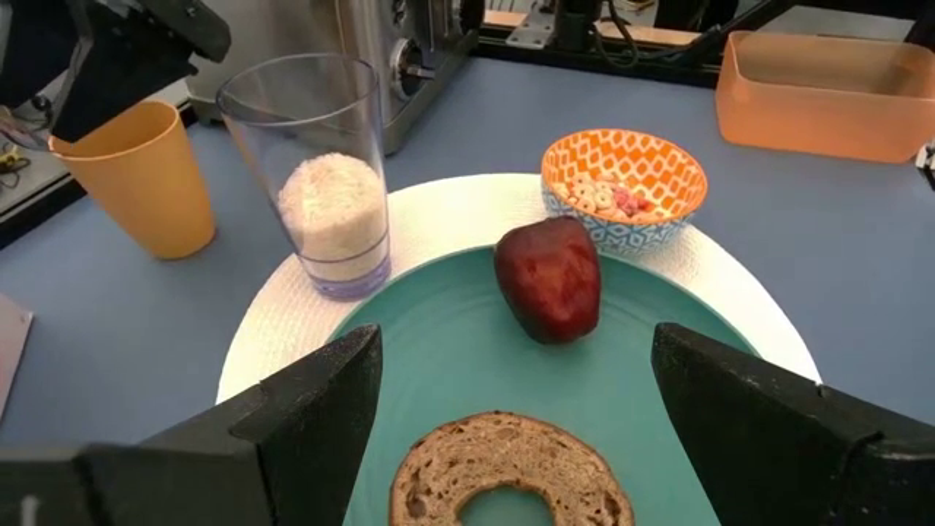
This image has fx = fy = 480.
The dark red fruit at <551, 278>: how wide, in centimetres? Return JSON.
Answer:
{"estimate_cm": 5.7}
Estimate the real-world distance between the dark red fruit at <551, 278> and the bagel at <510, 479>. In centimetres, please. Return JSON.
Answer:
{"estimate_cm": 10.7}
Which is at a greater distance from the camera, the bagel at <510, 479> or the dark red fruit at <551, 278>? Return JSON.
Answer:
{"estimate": "dark red fruit"}
